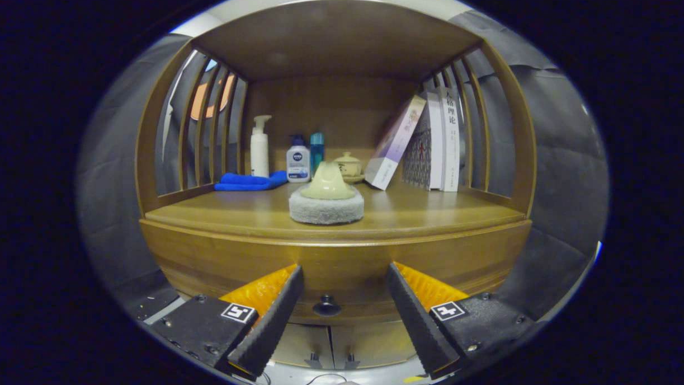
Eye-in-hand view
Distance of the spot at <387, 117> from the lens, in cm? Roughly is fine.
47
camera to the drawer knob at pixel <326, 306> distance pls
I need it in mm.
137
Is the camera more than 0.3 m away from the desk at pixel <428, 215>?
No
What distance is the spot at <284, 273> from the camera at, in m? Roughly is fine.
0.13
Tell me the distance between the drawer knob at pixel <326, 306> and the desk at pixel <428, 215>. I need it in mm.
150
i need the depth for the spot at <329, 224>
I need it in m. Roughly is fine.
0.17
